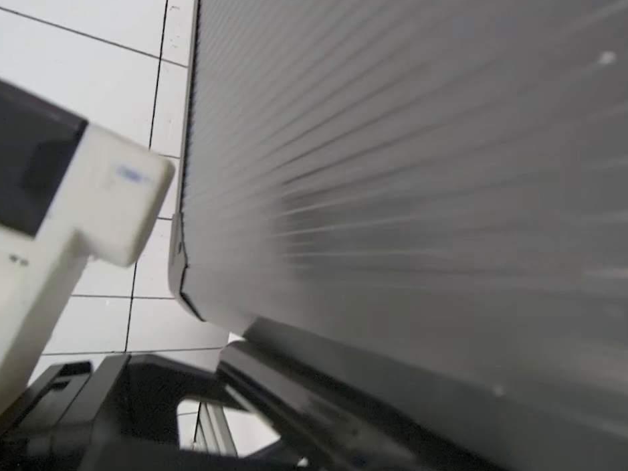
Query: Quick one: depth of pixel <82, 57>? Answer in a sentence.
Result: Pixel <82, 57> lies at roughly 45.3 centimetres from the camera.
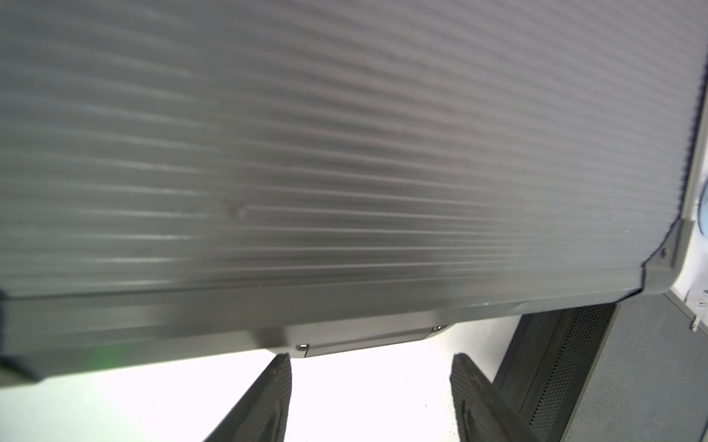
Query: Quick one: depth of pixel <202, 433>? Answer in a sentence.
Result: Pixel <202, 433> lies at roughly 16.1 centimetres from the camera.
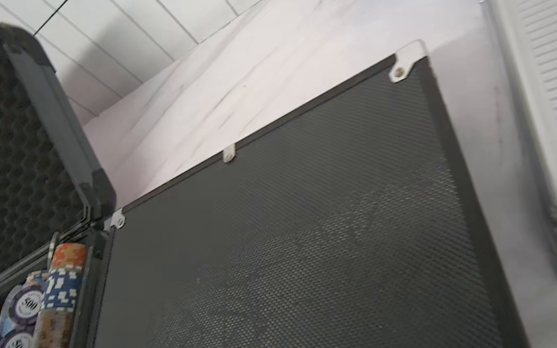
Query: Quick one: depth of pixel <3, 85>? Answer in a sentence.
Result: Pixel <3, 85> lies at roughly 42.4 centimetres from the camera.
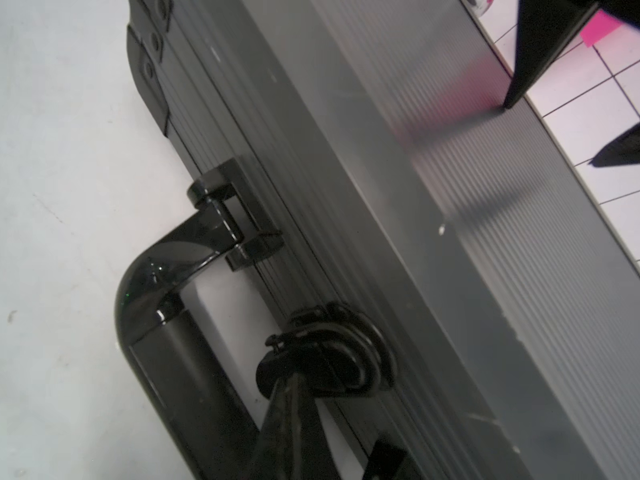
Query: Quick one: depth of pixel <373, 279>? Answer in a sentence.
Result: Pixel <373, 279> lies at roughly 7.5 centimetres from the camera.
